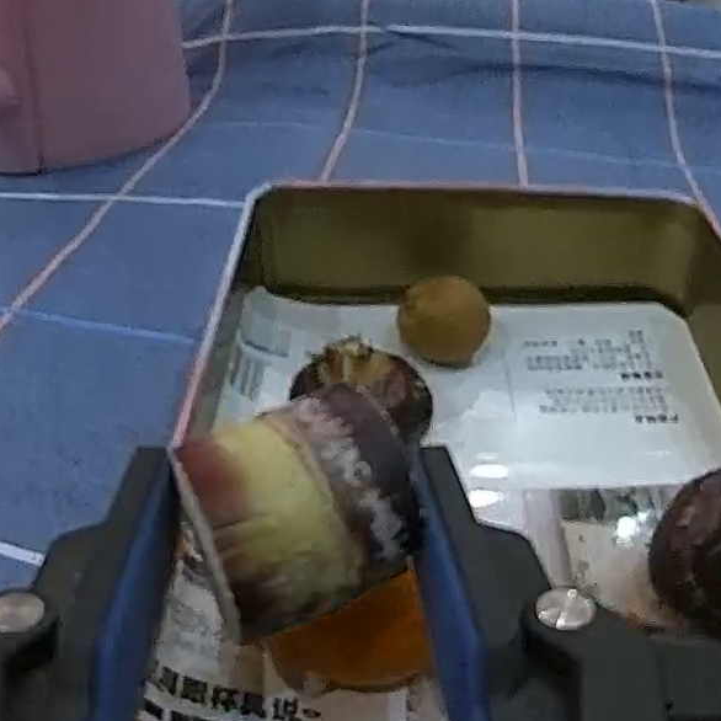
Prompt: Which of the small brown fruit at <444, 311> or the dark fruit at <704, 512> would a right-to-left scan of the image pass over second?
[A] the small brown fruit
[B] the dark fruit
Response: A

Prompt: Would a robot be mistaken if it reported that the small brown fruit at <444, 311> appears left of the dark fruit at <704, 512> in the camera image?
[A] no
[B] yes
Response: A

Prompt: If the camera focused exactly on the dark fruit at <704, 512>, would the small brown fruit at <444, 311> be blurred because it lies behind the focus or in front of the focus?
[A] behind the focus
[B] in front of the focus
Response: A

